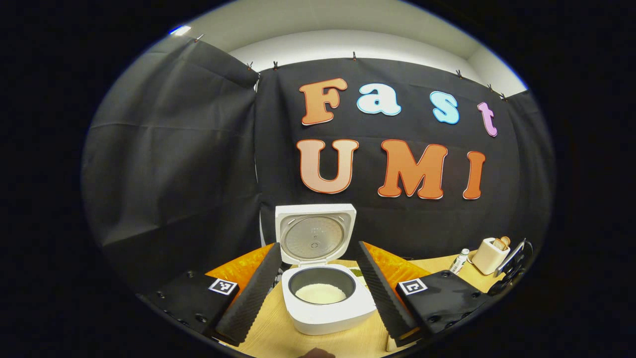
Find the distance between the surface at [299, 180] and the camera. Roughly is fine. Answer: 91cm
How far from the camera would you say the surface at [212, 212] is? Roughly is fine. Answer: 61cm
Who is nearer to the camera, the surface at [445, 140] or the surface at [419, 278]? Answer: the surface at [419, 278]
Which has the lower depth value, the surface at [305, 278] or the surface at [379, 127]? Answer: the surface at [305, 278]
